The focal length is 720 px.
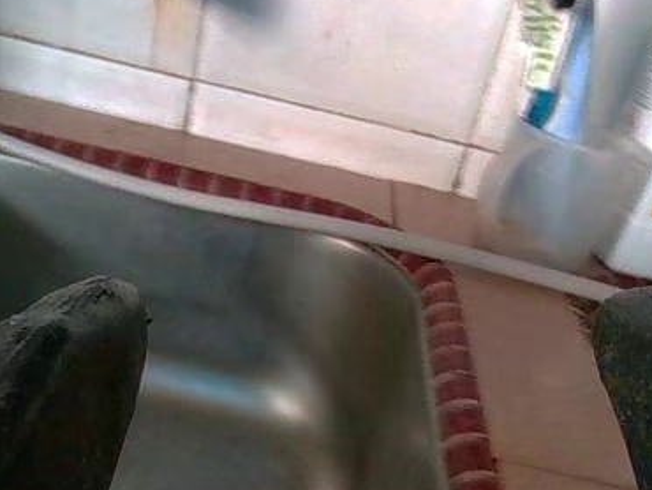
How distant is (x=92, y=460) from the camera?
0.261ft

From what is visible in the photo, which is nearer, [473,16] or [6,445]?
[6,445]

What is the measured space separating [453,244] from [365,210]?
0.066m

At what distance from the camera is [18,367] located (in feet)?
0.227

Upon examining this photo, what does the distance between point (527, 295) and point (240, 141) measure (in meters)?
0.219

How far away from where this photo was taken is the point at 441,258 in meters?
0.390

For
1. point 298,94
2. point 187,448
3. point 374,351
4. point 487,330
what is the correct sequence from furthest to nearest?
point 298,94 → point 187,448 → point 374,351 → point 487,330

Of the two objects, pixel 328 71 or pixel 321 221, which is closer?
pixel 321 221

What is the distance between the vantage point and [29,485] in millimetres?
64

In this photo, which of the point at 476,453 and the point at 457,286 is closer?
the point at 476,453

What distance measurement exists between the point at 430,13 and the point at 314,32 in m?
0.074

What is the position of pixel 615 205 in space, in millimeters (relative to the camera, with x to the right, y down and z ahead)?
(160, -22, 397)

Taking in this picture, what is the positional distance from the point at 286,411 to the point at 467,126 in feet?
0.725

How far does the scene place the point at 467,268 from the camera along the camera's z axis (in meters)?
0.392

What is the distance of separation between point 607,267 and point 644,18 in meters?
0.155

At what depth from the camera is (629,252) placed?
0.424 meters

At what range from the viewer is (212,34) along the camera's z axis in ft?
1.510

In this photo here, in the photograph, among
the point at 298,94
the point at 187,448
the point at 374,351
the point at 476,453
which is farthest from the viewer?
the point at 298,94

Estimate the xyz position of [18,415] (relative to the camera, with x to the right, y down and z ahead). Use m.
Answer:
(-0.028, 0.016, 0.064)

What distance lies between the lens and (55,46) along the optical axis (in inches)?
18.46

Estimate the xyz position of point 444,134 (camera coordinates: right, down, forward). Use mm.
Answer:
(79, -73, 479)

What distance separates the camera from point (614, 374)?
10.0 cm

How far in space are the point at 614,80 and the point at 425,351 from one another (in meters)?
0.241
